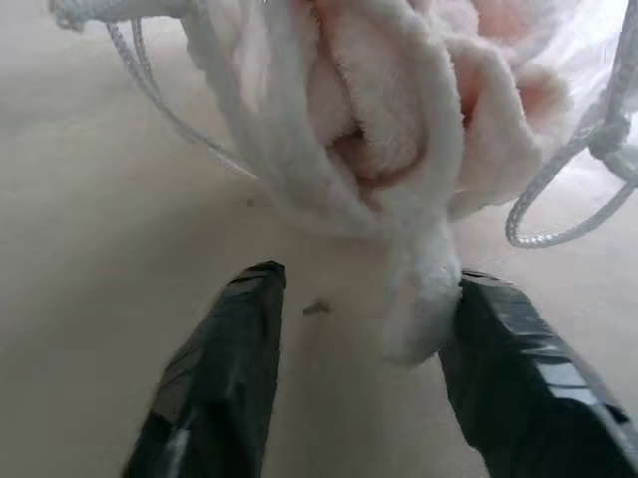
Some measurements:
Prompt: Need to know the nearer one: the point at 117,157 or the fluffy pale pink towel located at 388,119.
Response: The fluffy pale pink towel located at 388,119

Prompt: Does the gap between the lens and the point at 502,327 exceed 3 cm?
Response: Yep

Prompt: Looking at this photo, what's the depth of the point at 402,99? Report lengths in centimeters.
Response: 7.6 cm

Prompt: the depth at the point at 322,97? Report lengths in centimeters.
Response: 8.1 cm

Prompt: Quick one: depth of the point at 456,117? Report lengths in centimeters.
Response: 7.3 cm

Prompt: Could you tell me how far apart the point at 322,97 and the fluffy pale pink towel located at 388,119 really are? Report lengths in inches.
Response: 0.6 in

